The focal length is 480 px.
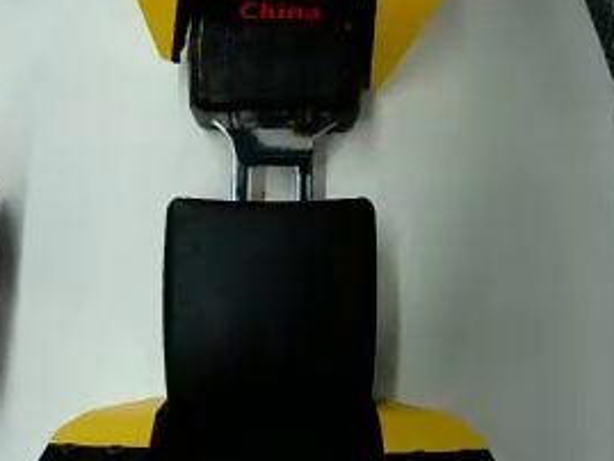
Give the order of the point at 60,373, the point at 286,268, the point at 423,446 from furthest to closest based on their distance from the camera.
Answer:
the point at 60,373
the point at 286,268
the point at 423,446

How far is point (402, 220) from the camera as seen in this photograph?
0.455 feet

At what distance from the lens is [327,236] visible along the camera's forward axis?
0.11 metres

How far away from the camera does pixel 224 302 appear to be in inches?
4.11

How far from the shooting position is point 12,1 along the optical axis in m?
0.15

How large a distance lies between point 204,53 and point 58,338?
9.4 cm

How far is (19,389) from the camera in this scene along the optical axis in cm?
12.6

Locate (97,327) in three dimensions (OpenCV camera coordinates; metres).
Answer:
(-0.060, 0.030, 0.130)

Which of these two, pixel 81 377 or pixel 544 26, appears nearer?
pixel 81 377

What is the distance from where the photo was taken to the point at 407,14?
0.386 ft

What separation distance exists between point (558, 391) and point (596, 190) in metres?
0.07

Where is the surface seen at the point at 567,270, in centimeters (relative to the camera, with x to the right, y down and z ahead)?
(8.2, 1.5, 13.8)

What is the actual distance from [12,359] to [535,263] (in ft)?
0.54

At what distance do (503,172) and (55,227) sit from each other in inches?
5.48

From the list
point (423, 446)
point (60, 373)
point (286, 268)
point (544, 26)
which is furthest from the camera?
point (544, 26)

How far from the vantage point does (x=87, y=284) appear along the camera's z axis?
0.13 metres

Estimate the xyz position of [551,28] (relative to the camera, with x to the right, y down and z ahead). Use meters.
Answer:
(0.092, -0.071, 0.152)

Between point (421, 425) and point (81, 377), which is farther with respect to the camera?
point (81, 377)

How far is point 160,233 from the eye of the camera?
0.14m

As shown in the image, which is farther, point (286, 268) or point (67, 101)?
point (67, 101)

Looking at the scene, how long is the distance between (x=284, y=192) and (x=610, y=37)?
15.8 centimetres

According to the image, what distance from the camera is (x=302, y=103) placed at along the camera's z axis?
12.5 centimetres
